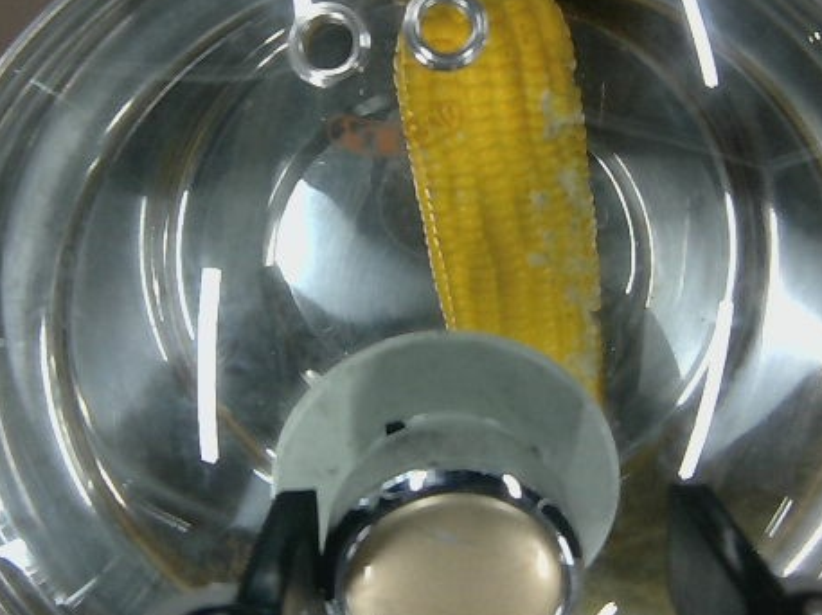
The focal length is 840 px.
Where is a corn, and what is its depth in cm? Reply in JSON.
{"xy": [493, 126], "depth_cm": 21.8}
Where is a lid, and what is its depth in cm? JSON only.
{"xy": [178, 202], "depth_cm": 22.9}
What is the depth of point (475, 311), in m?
0.238
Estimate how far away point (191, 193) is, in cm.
23.1
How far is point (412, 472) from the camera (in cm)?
14.2
